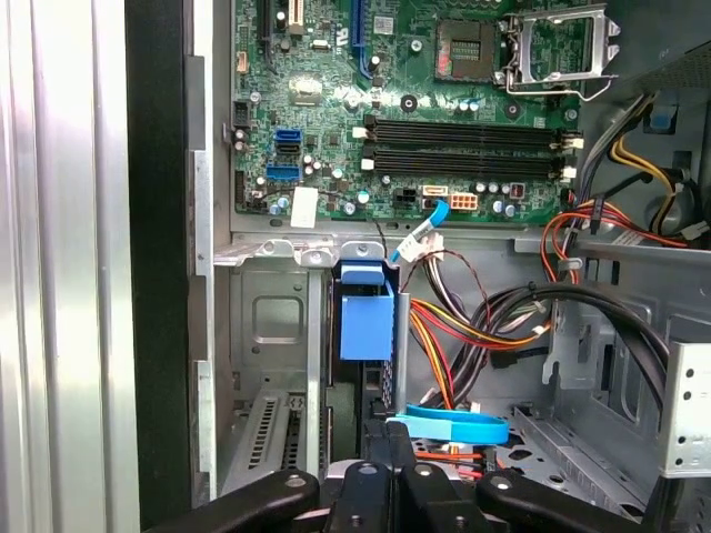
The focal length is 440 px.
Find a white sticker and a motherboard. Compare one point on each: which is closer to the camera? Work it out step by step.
White sticker: at (304, 202), depth ≈ 25.2 cm
Motherboard: at (371, 102), depth ≈ 30.5 cm
Compare the depths: 25.2 < 30.5
Closer: white sticker
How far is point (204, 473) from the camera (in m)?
0.17
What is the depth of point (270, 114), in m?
0.30
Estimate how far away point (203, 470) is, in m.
0.17
